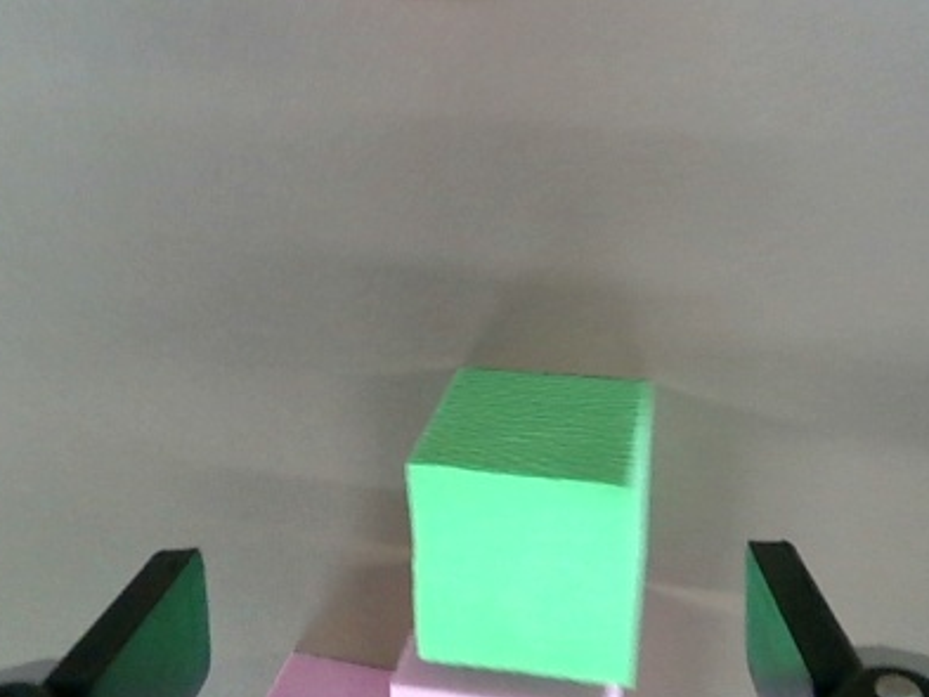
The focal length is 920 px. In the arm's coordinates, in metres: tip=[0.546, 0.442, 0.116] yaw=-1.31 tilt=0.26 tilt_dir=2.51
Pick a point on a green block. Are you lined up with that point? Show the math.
Green block: at (528, 466)
Spot straight below the gripper: (577, 317)
Gap right in the picture ~ -0.005 m
Gap up in the picture ~ -0.022 m
Picture right, in the arm's axes = (cos(yaw), sin(yaw)) = (cos(-1.31), sin(-1.31)) = (0.258, -0.966)
Picture up, in the arm's axes = (-sin(yaw), cos(yaw)) = (0.966, 0.258)
Move = gap right * picture right + gap up * picture up = -0.005 * (0.258, -0.966) + (-0.022) * (0.966, 0.258) = (-0.023, -0.001) m
Target = tip + move = (0.546, 0.442) + (-0.023, -0.001) = (0.523, 0.441) m
Distance to move = sqrt((-0.023)**2 + (-0.001)**2) = 0.023 m
Lined up (within 0.02 m)? 0.023 >= 0.02, so no
